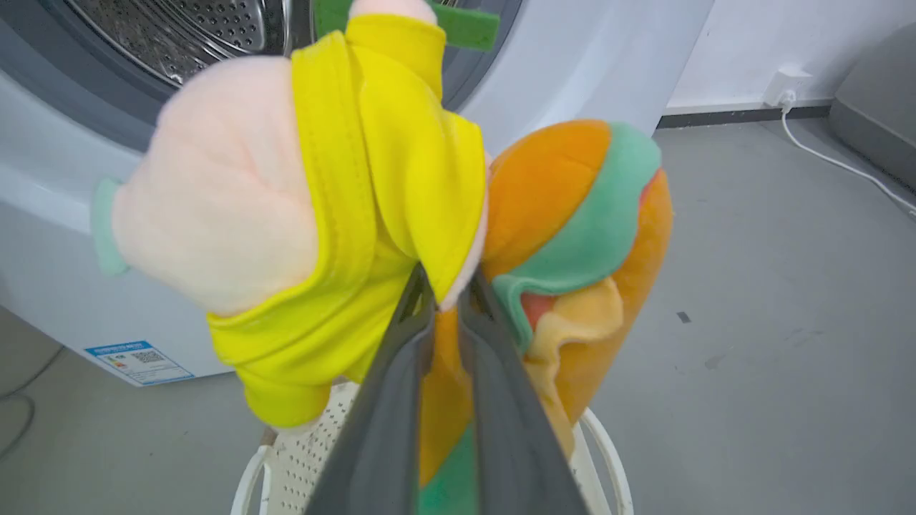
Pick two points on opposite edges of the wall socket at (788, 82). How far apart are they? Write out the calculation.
Real span ≈ 12.2 cm
Edge pixels: (772, 106), (799, 67)
Span in pixels = √((799 − 772)² + (106 − 67)²) = 47 px
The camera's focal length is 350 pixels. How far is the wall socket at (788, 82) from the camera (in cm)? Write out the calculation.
Depth = focal length × real span ÷ span in pixels = 350 × 12.2 ÷ 47 = 90.9 cm
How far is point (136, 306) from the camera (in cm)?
33.5
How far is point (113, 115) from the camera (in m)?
0.225
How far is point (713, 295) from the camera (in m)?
0.611
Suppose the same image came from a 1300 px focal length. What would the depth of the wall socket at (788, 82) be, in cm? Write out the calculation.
Depth = focal length × real span ÷ span in pixels = 1300 × 12.2 ÷ 47 = 337.4 cm
